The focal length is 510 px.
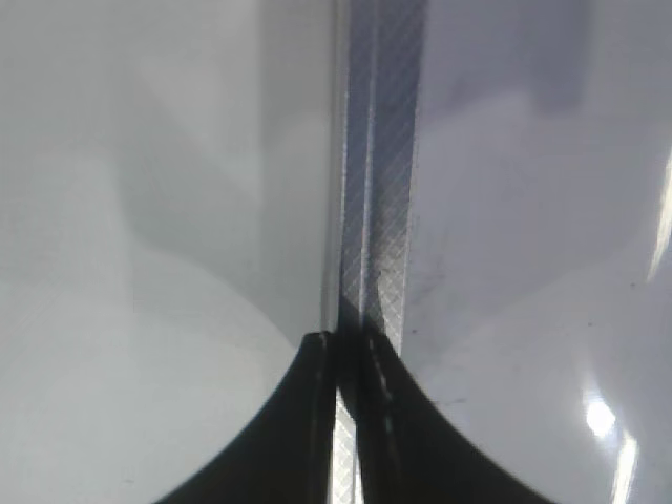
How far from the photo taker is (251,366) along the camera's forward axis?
12.5 cm

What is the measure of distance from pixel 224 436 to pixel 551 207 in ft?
0.32

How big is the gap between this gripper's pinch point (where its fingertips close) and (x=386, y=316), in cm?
1.6

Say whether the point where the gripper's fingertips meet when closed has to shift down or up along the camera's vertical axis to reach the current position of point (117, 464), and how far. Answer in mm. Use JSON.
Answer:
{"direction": "down", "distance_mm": 25}

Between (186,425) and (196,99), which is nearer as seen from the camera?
(196,99)

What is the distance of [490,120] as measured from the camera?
0.378 feet

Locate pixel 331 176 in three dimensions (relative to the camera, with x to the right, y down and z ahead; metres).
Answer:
(-0.001, -0.013, 0.113)

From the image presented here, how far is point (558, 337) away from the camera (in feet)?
0.44

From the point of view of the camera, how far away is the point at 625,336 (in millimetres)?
138

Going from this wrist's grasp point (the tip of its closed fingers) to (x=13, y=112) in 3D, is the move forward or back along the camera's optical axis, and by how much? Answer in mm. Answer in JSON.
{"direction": "back", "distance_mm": 18}

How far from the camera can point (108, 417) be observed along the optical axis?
12.4cm

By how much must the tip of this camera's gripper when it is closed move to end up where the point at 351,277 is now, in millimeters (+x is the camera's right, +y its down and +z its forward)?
(1, -22, -5)

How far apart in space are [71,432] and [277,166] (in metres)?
0.08

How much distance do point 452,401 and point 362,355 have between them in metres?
0.04

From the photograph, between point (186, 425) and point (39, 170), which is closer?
point (39, 170)

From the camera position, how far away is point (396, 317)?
0.400 feet

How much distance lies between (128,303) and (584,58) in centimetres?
11.5

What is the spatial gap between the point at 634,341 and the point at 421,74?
9.3cm

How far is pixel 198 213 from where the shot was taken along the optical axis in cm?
11.3

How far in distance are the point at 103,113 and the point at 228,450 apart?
7.1 centimetres

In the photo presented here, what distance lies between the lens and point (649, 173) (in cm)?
12.5

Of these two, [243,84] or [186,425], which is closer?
[243,84]

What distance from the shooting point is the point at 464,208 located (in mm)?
120

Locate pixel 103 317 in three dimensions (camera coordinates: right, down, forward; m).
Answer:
(-0.052, 0.019, 0.117)

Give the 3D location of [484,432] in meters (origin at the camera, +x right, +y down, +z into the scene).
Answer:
(0.040, 0.053, 0.140)
